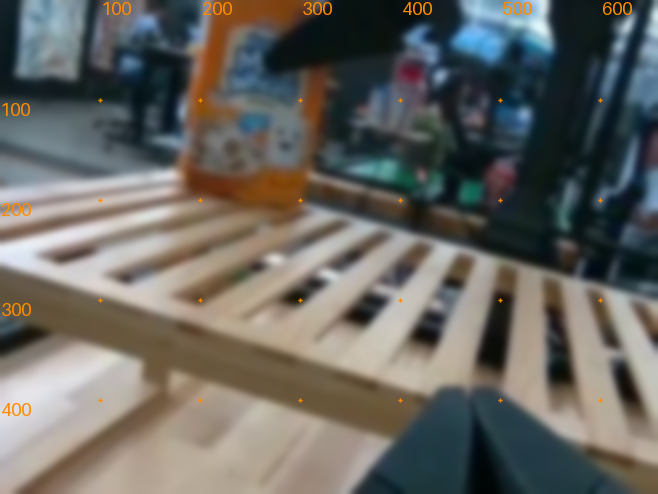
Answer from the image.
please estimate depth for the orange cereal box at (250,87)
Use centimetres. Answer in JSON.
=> {"result_cm": 39.1}
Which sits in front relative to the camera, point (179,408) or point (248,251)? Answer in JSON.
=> {"result": "point (248,251)"}
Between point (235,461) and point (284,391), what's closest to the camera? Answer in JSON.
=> {"result": "point (284,391)"}
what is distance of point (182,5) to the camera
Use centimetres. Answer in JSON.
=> {"result_cm": 490.6}
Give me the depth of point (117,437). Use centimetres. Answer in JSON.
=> {"result_cm": 46.1}
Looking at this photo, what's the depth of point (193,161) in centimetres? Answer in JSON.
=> {"result_cm": 40.4}
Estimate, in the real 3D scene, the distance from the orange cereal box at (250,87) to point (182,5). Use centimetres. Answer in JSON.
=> {"result_cm": 485.7}
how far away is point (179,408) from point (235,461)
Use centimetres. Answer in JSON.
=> {"result_cm": 7.8}
